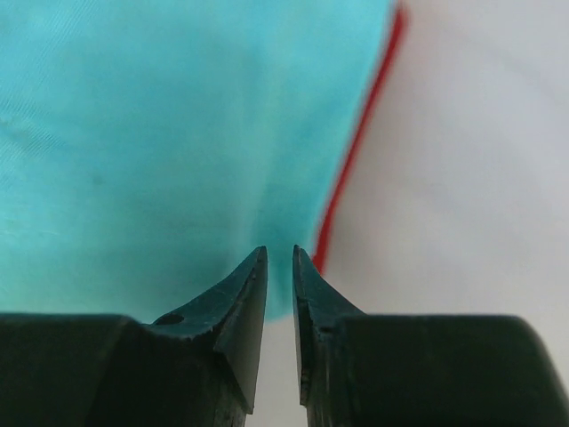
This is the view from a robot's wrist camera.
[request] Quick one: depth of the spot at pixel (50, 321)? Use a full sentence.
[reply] In camera coordinates, the spot at pixel (50, 321) has a depth of 3.4 cm.
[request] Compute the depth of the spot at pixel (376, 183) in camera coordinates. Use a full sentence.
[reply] From where the picture was taken, the spot at pixel (376, 183) is about 23.7 cm away.
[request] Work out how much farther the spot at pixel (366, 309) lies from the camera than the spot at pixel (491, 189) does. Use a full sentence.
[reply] The offset in depth of the spot at pixel (366, 309) relative to the spot at pixel (491, 189) is 4.5 cm.
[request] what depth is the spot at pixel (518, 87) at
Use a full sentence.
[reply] By my estimate, the spot at pixel (518, 87) is 18.4 cm from the camera.
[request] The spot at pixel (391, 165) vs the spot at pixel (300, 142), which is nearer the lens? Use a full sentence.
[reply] Depth-wise, of the spot at pixel (391, 165) and the spot at pixel (300, 142), the nearer is the spot at pixel (300, 142).
